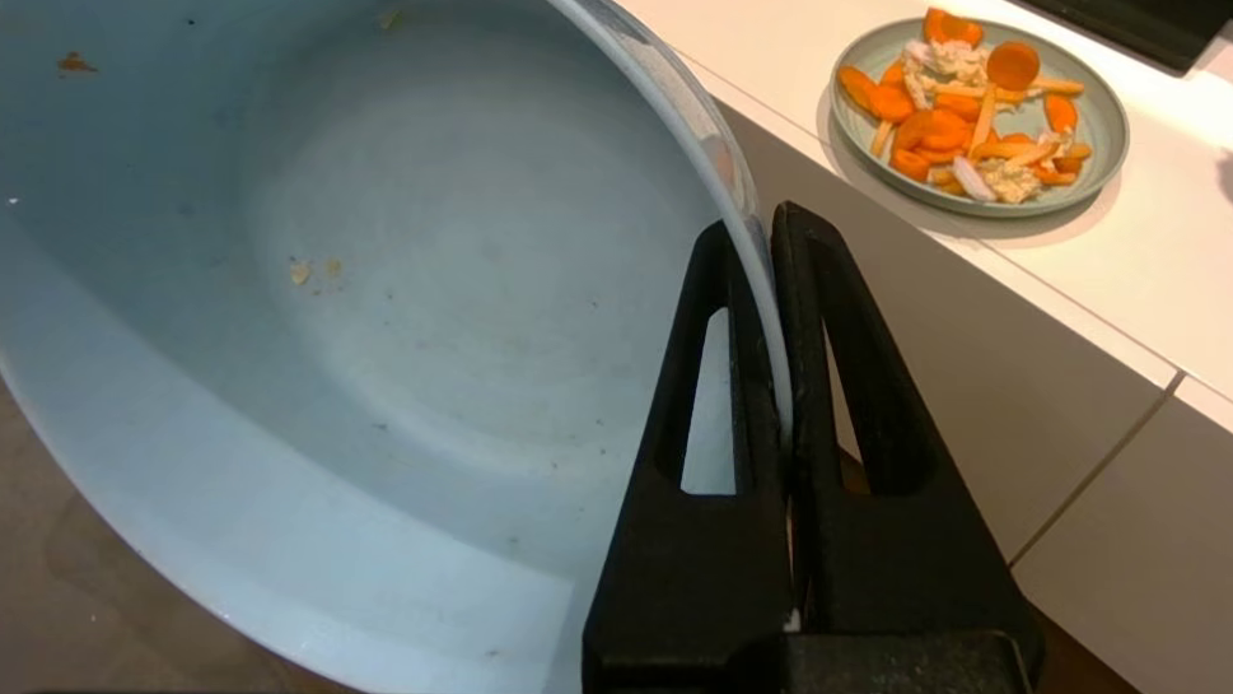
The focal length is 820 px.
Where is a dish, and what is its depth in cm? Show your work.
Pixel: (1033, 173)
Edges: (834, 79), (1123, 156)
Apparent span = √((1123 − 834)² + (156 − 79)²) = 299 px
Real span ≈ 19.4 cm
Depth = focal length × real span ÷ apparent span = 820 × 19.4 ÷ 299 = 53.2 cm
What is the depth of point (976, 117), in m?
0.547
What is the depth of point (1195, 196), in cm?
53.3
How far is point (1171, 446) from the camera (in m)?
0.459
